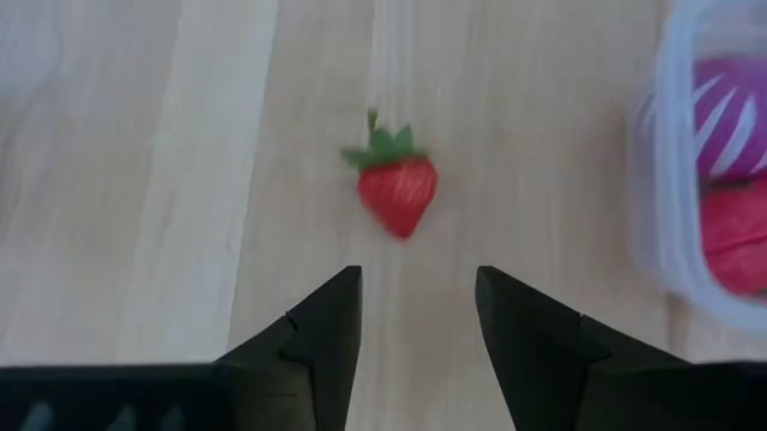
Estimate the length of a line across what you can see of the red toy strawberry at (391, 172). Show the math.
Real size ~ 3.1 cm
Edges: (358, 193), (425, 152)
Size in the image = sqrt((425 - 358)**2 + (193 - 152)**2) = 79 px
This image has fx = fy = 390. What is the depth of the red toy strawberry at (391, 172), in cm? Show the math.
Depth = focal length * real size / size in the image = 390 * 3.1 / 79 = 15.3 cm
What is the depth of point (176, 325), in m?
0.163
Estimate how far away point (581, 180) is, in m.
0.176
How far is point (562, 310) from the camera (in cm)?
7.6
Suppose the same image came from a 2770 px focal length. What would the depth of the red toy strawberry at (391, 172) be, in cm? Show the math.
Depth = focal length * real size / size in the image = 2770 * 3.1 / 79 = 108.7 cm
